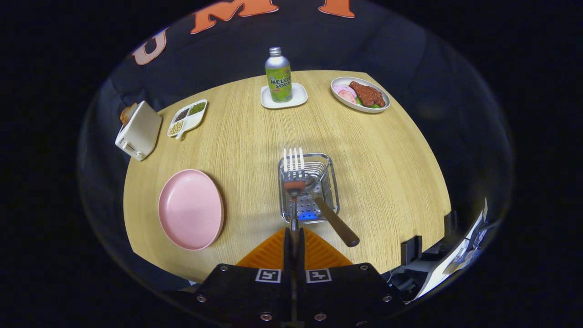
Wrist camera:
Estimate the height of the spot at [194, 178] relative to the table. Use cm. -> ~1.7 cm.
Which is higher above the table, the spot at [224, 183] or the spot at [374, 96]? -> The spot at [374, 96].
